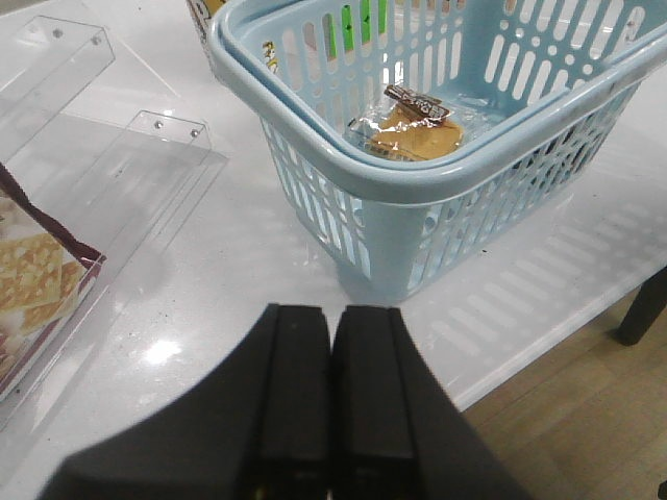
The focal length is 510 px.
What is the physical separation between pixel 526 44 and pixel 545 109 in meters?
0.244

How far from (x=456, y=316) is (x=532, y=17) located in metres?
0.283

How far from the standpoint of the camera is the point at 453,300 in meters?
0.420

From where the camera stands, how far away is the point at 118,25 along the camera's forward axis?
71.3 centimetres

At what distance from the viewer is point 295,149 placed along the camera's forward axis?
0.294 metres

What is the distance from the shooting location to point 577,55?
0.450 meters

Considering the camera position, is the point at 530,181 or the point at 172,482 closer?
the point at 172,482

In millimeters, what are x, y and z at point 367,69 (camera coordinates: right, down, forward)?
(30, -146, 473)

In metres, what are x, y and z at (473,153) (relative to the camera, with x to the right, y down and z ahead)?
(0.071, -0.038, 0.263)

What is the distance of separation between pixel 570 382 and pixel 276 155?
1031mm

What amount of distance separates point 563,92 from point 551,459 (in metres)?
1.008

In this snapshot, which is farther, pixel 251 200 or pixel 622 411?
pixel 622 411

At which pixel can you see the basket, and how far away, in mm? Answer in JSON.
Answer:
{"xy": [417, 188], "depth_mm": 254}

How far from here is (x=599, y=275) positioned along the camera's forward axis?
0.427 meters

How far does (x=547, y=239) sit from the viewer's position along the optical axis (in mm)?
452

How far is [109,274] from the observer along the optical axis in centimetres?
45.5

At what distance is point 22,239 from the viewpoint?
37.7 centimetres

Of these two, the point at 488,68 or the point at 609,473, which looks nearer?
the point at 488,68
